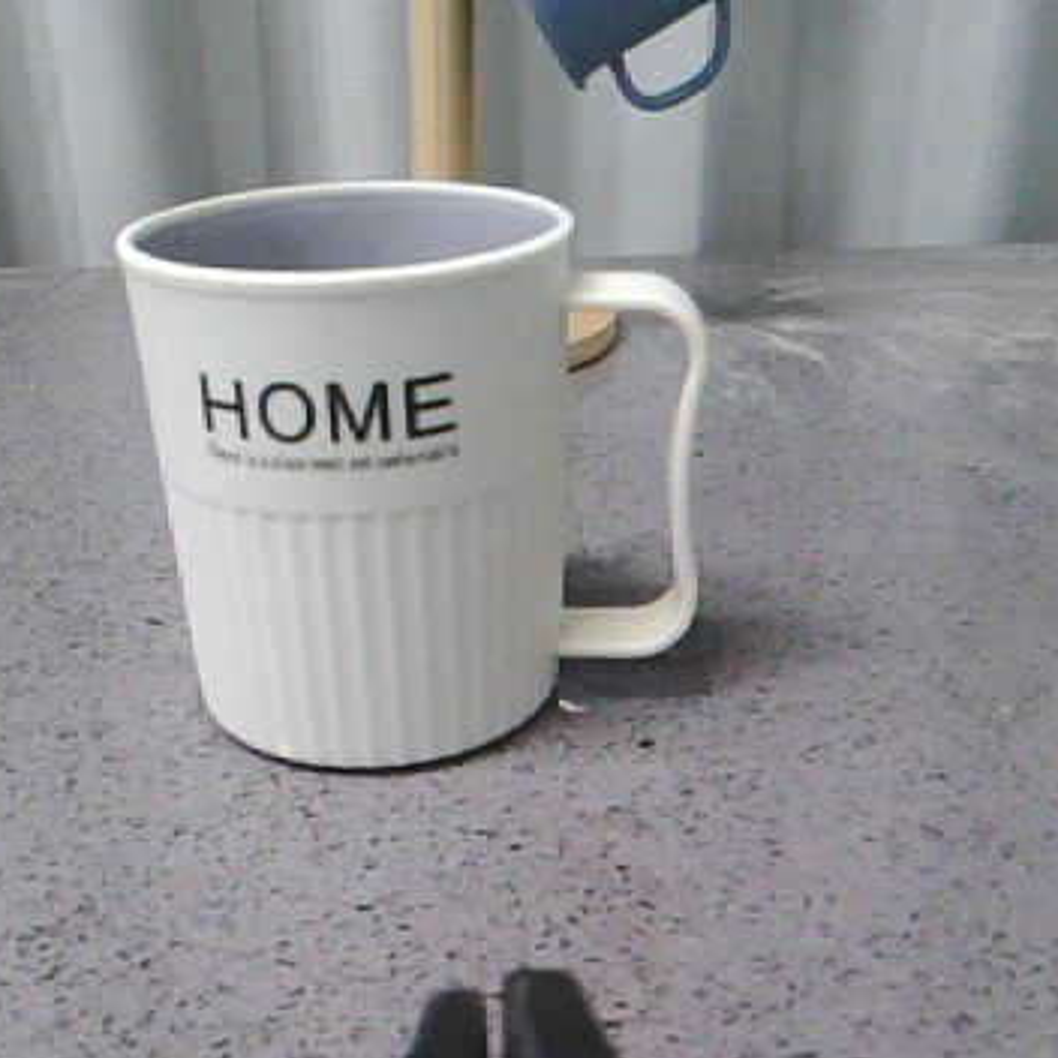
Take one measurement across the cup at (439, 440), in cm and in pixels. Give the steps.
Real size ≈ 11.6 cm
Endpoints: (392, 185), (495, 741)
Size in pixels = √((495 - 392)² + (741 - 185)²) = 565 px
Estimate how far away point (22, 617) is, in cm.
35.5
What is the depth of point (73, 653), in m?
0.338
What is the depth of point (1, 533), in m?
0.401
